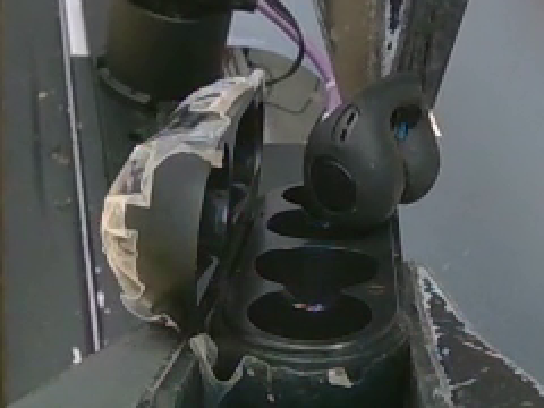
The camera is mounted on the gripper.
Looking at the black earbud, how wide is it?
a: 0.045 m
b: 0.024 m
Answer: b: 0.024 m
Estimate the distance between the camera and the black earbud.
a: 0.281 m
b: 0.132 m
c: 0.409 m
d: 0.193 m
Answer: b: 0.132 m
